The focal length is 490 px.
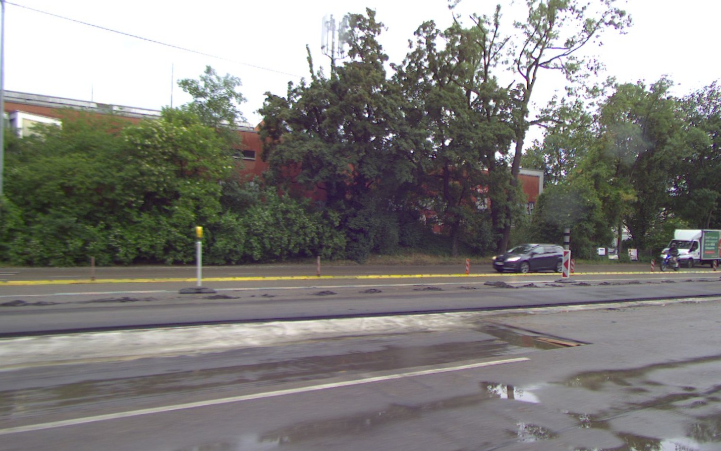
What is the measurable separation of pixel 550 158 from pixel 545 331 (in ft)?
213

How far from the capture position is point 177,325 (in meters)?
7.84

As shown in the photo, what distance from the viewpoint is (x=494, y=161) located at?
30.7 meters

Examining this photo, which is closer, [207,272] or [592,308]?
[592,308]

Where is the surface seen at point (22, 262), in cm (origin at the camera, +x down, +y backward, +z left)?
(136, -1885, 1283)

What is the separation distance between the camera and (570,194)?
116 ft

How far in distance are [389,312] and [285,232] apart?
15.1 metres

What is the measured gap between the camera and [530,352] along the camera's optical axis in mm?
43287

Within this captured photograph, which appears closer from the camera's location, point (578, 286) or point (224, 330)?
point (224, 330)

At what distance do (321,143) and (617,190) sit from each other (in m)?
25.3

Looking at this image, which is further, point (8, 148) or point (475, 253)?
point (475, 253)

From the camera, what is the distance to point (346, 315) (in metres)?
9.32

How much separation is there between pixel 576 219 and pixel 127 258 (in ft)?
94.6

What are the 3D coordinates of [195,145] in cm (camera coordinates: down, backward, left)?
(-340, -2206, 731)

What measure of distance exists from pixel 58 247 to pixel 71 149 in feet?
14.7

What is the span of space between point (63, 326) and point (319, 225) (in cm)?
1753

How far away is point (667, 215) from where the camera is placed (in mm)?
41525

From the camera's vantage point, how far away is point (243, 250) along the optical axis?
23328 mm

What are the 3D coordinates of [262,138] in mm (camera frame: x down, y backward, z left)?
(-4555, -26998, 5322)

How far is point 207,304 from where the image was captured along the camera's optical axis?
9.70m

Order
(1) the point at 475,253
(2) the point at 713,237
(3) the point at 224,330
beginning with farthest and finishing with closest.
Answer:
1. (2) the point at 713,237
2. (1) the point at 475,253
3. (3) the point at 224,330

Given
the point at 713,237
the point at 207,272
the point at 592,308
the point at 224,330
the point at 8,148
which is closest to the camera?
the point at 224,330

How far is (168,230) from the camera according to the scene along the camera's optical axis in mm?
21136
